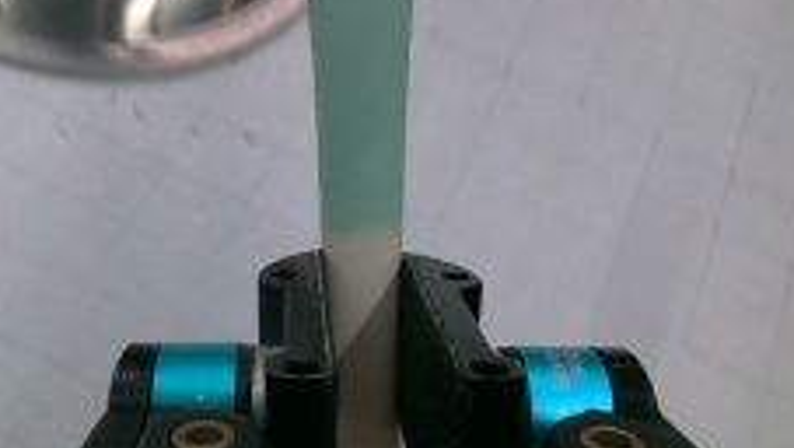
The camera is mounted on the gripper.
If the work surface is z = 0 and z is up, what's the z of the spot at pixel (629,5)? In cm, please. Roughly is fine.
Approximately 0 cm

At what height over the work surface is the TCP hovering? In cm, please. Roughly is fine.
Approximately 7 cm

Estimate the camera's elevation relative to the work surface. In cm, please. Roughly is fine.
Approximately 18 cm

